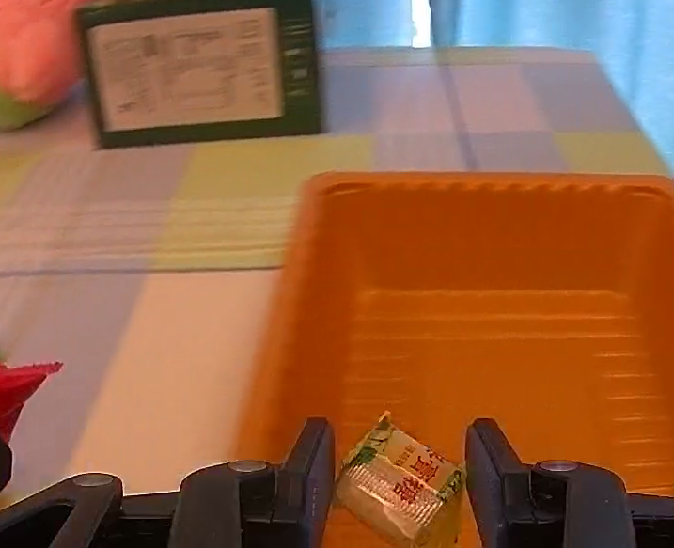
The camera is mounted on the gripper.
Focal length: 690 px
depth reading for the spot at (302, 7): 20.3 inches
the spot at (439, 409)-the spot at (311, 158) closer to camera: The spot at (439, 409)
farther item, the spot at (37, 484) vs the spot at (189, 97): The spot at (189, 97)
